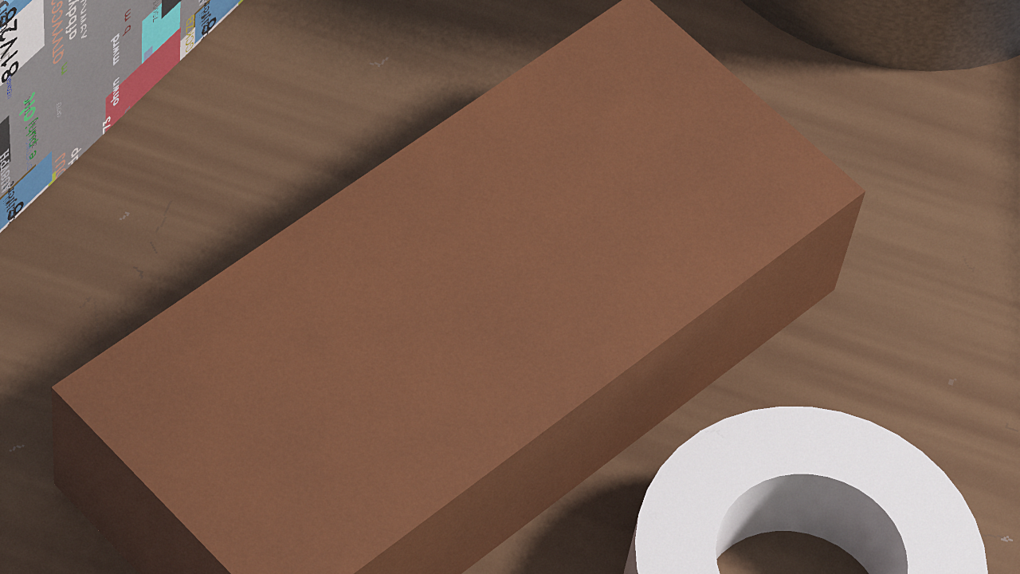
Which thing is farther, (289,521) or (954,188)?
(954,188)

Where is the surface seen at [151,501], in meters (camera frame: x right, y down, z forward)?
(-0.057, 0.034, 0.534)

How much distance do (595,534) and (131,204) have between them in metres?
0.104

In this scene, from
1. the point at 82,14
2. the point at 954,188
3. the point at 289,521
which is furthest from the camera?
the point at 954,188

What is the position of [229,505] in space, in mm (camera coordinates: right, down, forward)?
(-45, 35, 531)

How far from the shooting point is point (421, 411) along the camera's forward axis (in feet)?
1.788

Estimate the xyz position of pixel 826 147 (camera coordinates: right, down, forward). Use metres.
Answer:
(0.059, -0.026, 0.623)

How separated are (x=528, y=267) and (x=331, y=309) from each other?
0.035 meters

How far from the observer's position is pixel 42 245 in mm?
593

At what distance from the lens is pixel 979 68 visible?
25.07 inches

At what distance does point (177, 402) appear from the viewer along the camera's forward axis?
541 millimetres

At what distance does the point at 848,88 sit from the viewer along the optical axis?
63.1 centimetres

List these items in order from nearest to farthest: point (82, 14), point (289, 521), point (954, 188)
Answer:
point (289, 521) < point (82, 14) < point (954, 188)

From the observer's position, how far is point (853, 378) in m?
0.594

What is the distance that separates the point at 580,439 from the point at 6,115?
4.41 inches

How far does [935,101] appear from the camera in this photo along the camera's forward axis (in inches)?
24.85

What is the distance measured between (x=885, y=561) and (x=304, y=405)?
0.336ft

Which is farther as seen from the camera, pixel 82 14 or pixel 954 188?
pixel 954 188

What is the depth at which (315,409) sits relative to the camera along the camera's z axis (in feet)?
1.782

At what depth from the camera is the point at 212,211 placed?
601 mm

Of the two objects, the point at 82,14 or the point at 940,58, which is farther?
the point at 940,58

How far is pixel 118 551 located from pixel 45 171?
0.075m

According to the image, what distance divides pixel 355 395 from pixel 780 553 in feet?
0.267
